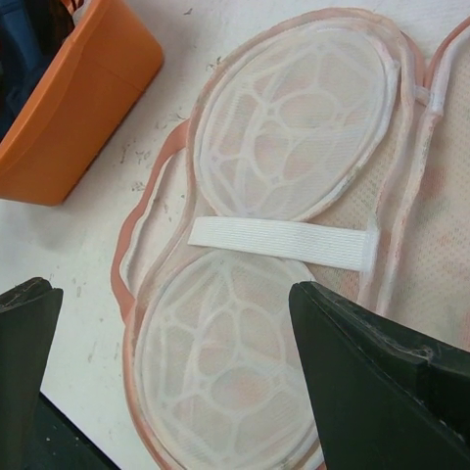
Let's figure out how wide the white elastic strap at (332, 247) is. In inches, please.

I'd put it at 0.9 inches.

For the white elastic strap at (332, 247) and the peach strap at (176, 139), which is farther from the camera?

The peach strap is more distant.

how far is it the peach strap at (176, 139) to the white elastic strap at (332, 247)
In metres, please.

approx 0.188 metres

